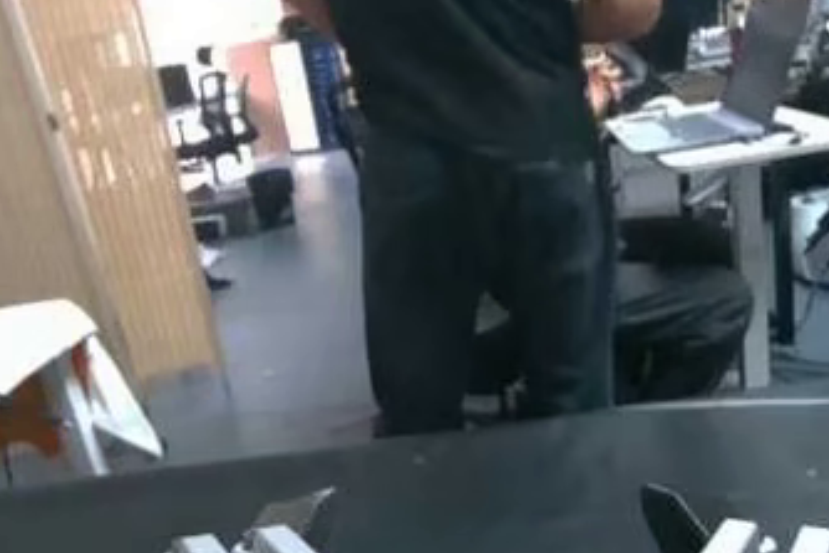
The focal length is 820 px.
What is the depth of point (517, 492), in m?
0.587
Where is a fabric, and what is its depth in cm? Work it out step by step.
Location: (480, 224)
Opposite edges: (366, 283), (609, 283)
Span in the image = 609 - 366 = 243 px
Physical span ≈ 35.7 cm
Depth = focal length × physical span / span in the image = 820 × 35.7 / 243 = 120.5 cm
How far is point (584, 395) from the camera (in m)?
1.263
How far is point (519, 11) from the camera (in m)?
1.036
